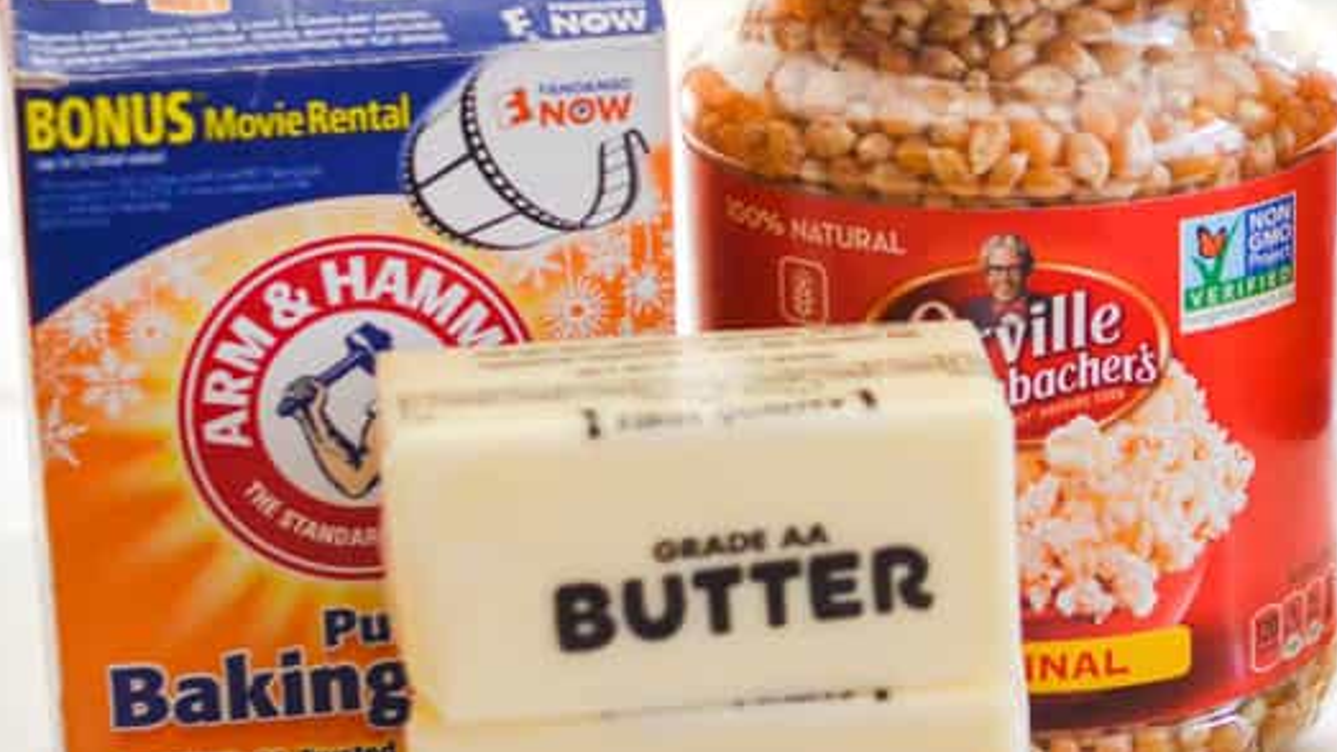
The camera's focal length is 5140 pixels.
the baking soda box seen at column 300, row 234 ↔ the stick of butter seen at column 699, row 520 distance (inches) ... 3.2
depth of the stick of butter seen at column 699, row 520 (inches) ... 28.7
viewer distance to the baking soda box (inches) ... 29.9
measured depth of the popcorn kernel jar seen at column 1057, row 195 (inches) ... 30.1
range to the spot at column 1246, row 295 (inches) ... 30.9
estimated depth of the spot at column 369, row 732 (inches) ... 31.0
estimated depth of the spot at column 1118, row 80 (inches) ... 30.4
